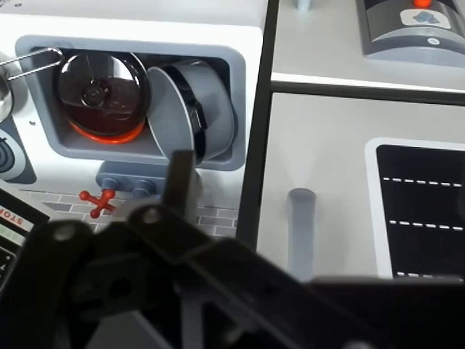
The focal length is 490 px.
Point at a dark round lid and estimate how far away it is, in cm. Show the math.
Position in the image: (104, 88)
Opposite edges: (57, 93), (149, 93)
Size in the image = 149 − 57 = 92 px
Actual size ≈ 11.1 cm
Depth = focal length × actual size ÷ size in the image = 490 × 11.1 ÷ 92 = 59.1 cm
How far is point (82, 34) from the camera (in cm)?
52.1
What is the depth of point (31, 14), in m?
0.544
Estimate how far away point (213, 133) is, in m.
0.538
